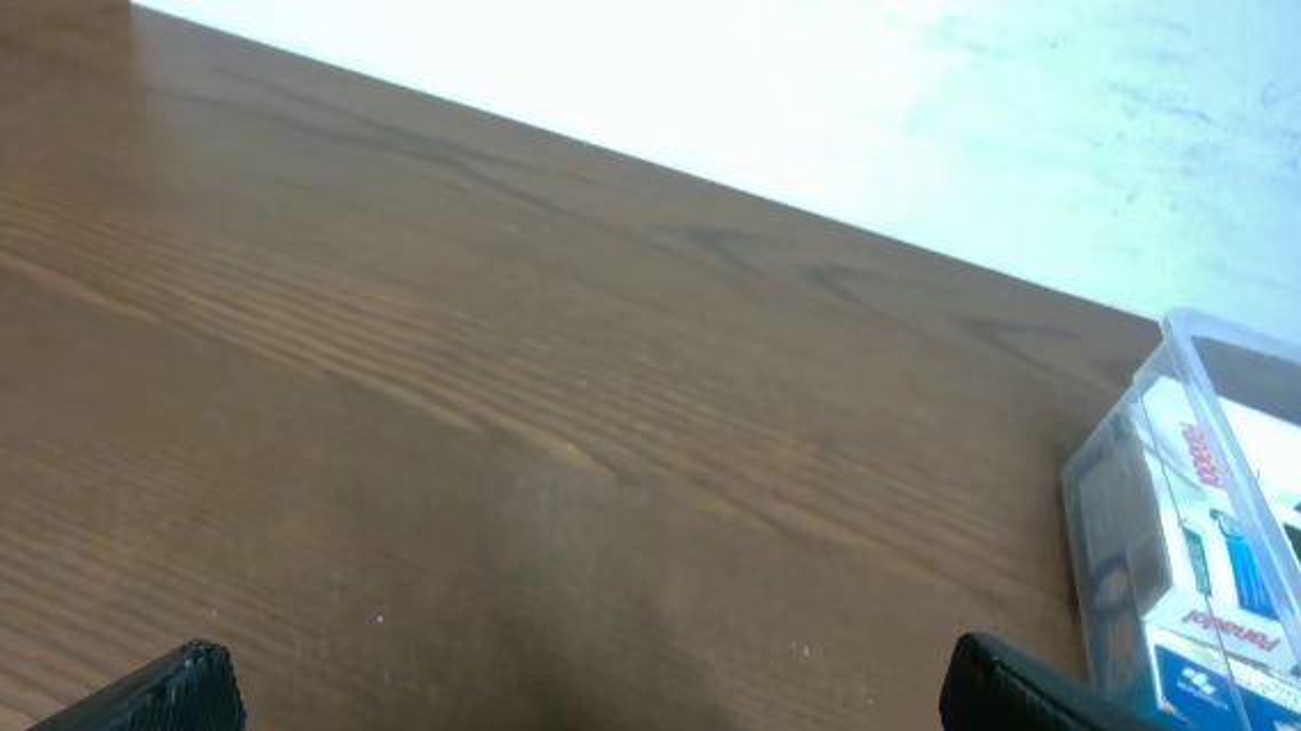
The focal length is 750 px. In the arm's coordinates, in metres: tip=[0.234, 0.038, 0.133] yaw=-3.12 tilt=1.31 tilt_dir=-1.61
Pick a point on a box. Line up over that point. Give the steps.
Box: pixel (1180, 480)
Going straight down, the gripper lands: below the picture
Offset right in the picture ≈ 0.281 m
Offset up in the picture ≈ 0.167 m
Picture right, in the arm's axes = (cos(yaw), sin(yaw)) = (cos(-3.12), sin(-3.12)) = (-1.000, -0.022)
Picture up, in the arm's axes = (-sin(yaw), cos(yaw)) = (0.022, -1.000)
Move = offset right · picture right + offset up · picture up = 0.281 · (-1.000, -0.022) + 0.167 · (0.022, -1.000) = (-0.277, -0.173) m
New position = tip + move = (0.234, 0.038) + (-0.277, -0.173) = (-0.043, -0.135) m
Length of the move = √((-0.277)² + (-0.173)²) = 0.327 m
Lined up before the move (within 0.02 m)? 0.327 ≥ 0.02, so no
